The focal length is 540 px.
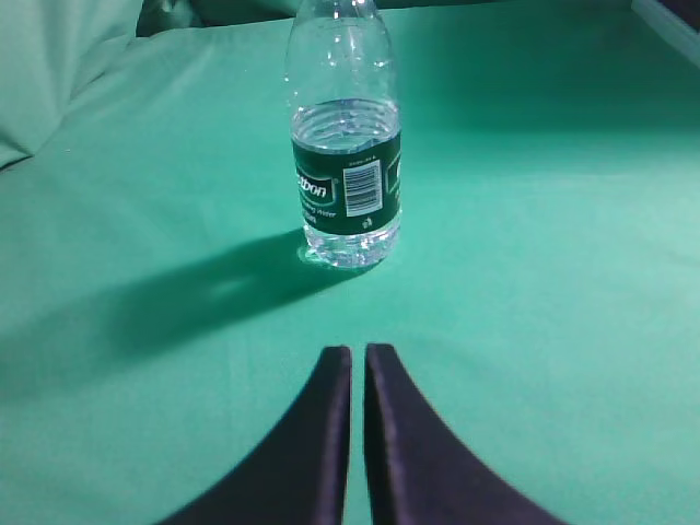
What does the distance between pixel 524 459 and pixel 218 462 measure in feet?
0.443

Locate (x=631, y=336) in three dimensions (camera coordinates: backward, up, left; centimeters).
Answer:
(-27.8, -4.7, -14.4)

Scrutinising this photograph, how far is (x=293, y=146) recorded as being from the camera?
28.9 cm

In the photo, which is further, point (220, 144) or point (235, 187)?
point (220, 144)

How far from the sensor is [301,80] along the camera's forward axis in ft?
0.882

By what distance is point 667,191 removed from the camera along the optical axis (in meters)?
0.366

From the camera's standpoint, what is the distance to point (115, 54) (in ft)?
2.059

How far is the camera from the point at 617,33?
0.581 m

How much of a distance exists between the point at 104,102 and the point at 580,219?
46.2cm

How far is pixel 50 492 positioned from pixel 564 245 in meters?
0.302

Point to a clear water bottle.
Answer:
(343, 142)

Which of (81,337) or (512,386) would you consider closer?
(512,386)

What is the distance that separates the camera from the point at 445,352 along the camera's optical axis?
27.9 centimetres

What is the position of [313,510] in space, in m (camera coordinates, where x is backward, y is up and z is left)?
(-0.063, -0.031, 0.004)

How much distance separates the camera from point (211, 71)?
58.8 centimetres

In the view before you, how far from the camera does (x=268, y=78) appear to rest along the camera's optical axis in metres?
0.564

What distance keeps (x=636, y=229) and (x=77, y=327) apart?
1.125 ft

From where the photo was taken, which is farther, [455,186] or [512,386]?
[455,186]
